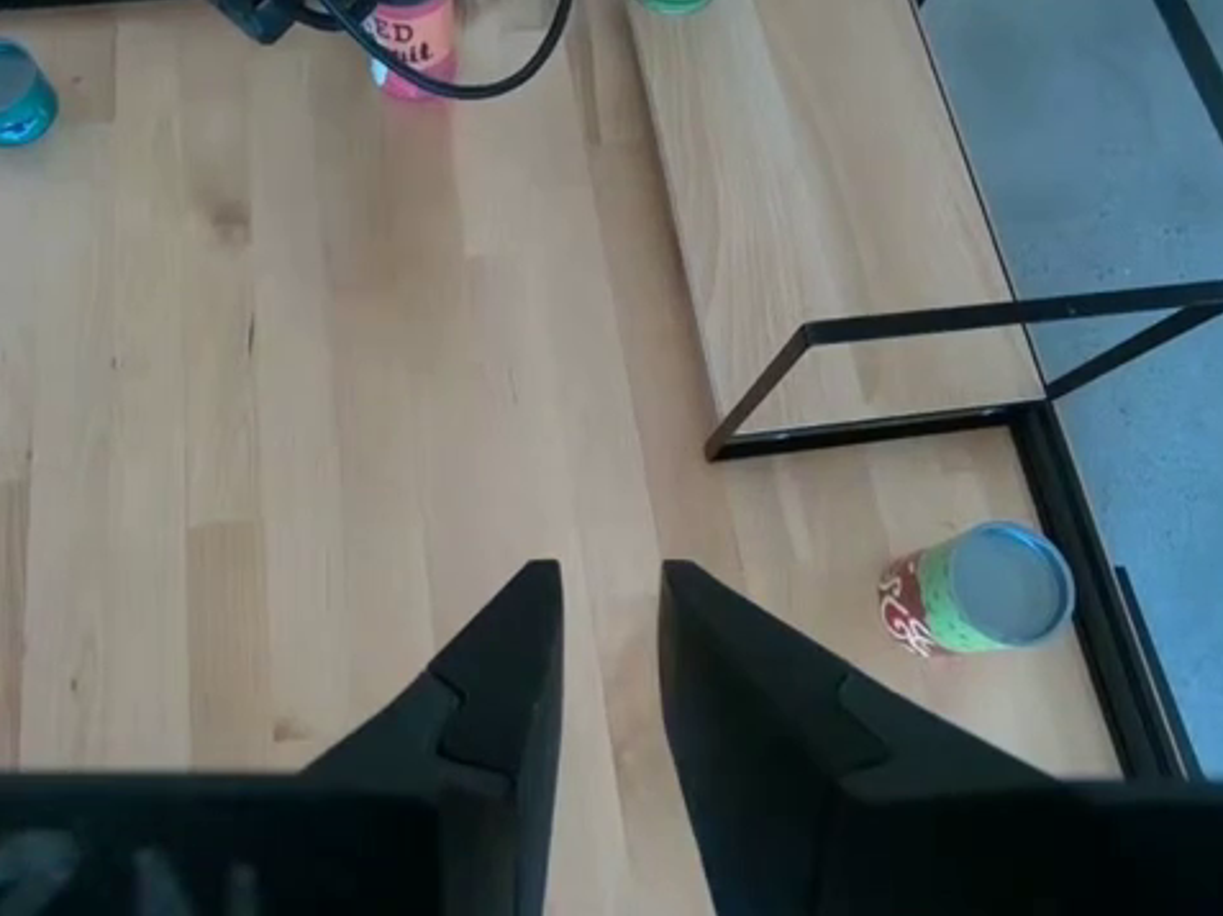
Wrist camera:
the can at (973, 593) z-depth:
42 cm
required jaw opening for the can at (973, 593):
6 cm
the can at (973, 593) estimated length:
10 cm
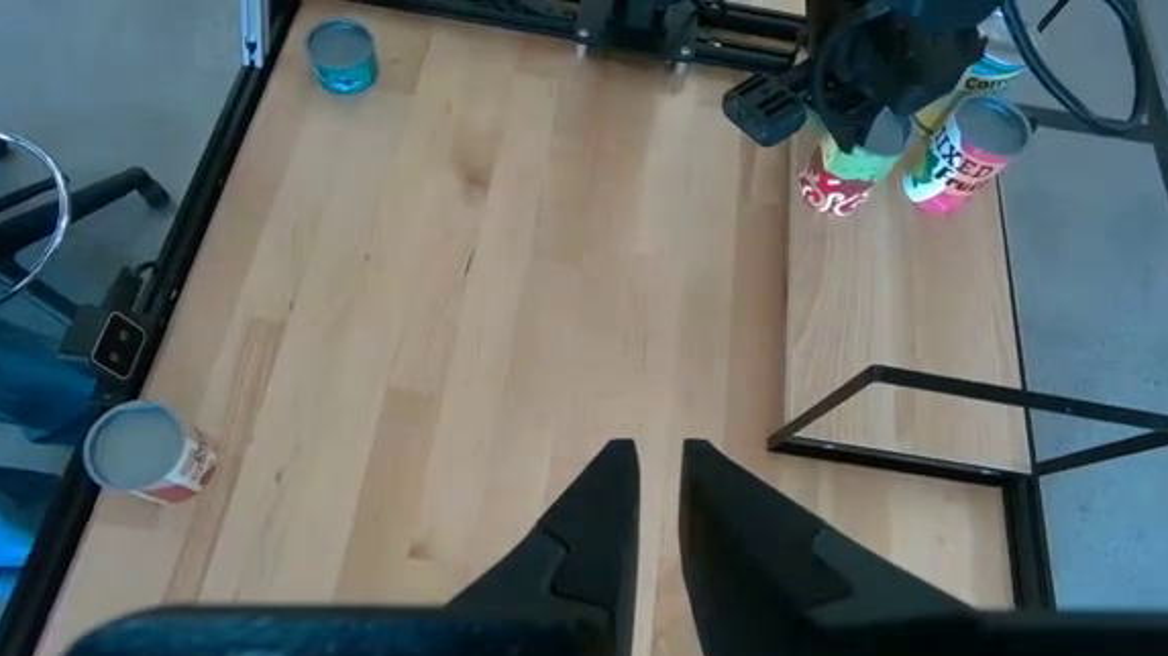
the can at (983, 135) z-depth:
54 cm
